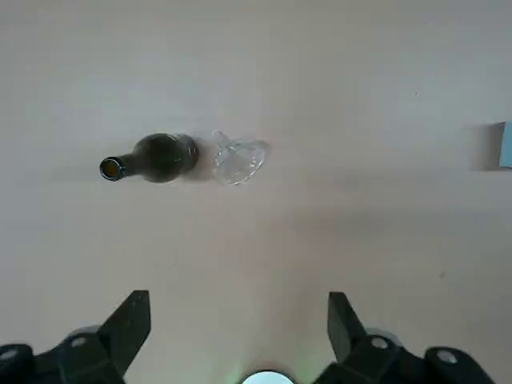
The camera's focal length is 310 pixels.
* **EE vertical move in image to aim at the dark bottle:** up
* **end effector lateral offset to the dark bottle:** left 14.8cm
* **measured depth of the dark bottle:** 49.4cm
